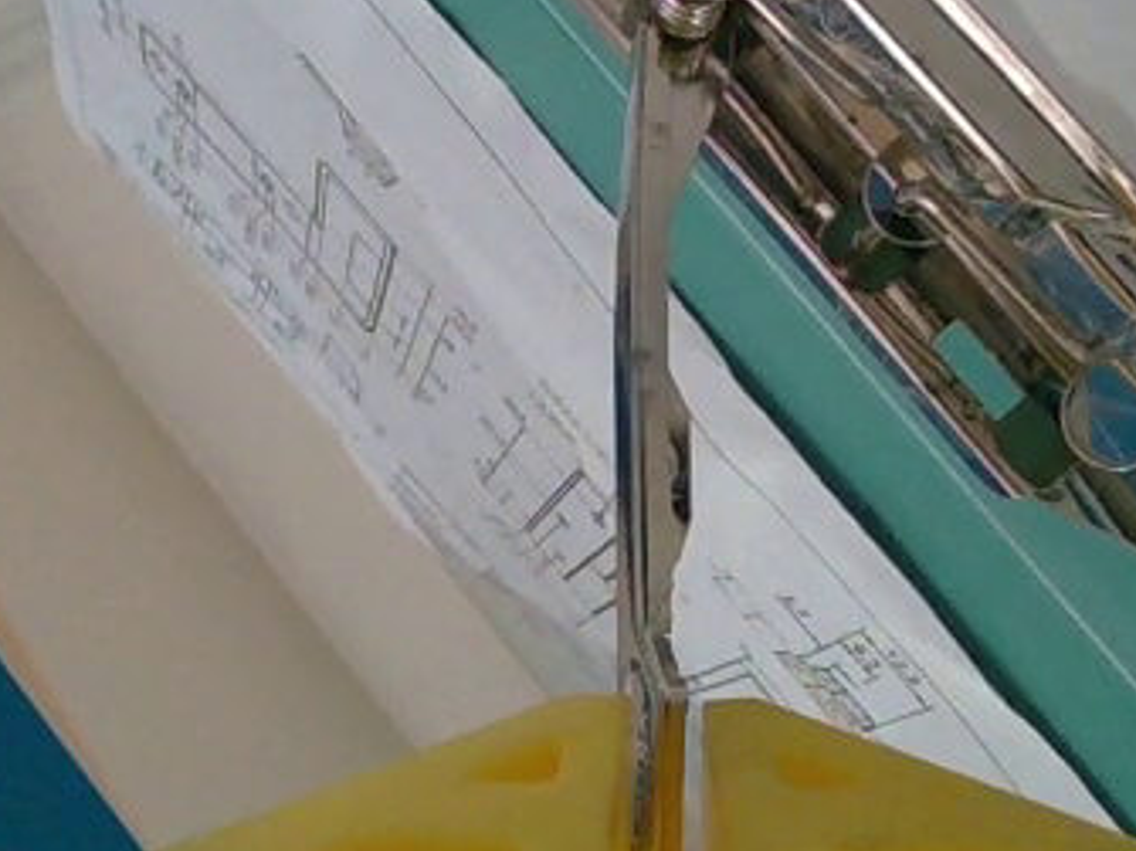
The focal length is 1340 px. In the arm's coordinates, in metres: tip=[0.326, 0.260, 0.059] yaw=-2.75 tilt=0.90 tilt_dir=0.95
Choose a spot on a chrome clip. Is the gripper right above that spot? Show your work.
Chrome clip: at (930, 201)
Going straight down, the gripper lands at: (1063, 395)
Offset right in the picture ~ -0.017 m
Offset up in the picture ~ 0.011 m
Picture right, in the arm's axes = (cos(yaw), sin(yaw)) = (cos(-2.75), sin(-2.75)) = (-0.924, -0.382)
Picture up, in the arm's axes = (-sin(yaw), cos(yaw)) = (0.382, -0.924)
Move = offset right * picture right + offset up * picture up = -0.017 * (-0.924, -0.382) + 0.011 * (0.382, -0.924) = (0.020, -0.004) m
Goal = tip + move = (0.326, 0.260) + (0.020, -0.004) = (0.346, 0.256) m
Length of the move = sqrt(0.020**2 + (-0.004)**2) = 0.02040 m
Lined up (within 0.02 m)? 0.02040 >= 0.02, so no
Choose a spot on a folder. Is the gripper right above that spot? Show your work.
Folder: at (1032, 608)
Going straight down, the gripper lands at: (1063, 395)
Offset right in the picture ~ 0.006 m (measured in the arm's xy plane; from this camera angle, the point appears left of the landing spot)
Offset up in the picture ~ -0.034 m
Picture right, in the arm's axes = (cos(yaw), sin(yaw)) = (cos(-2.75), sin(-2.75)) = (-0.924, -0.382)
Picture up, in the arm's axes = (-sin(yaw), cos(yaw)) = (0.382, -0.924)
Move = offset right * picture right + offset up * picture up = 0.006 * (-0.924, -0.382) + (-0.034) * (0.382, -0.924) = (-0.019, 0.029) m
Goal = tip + move = (0.326, 0.260) + (-0.019, 0.029) = (0.307, 0.289) m
Length of the move = sqrt((-0.019)**2 + 0.029**2) = 0.035 m
Lined up (within 0.02 m)? 0.035 >= 0.02, so no
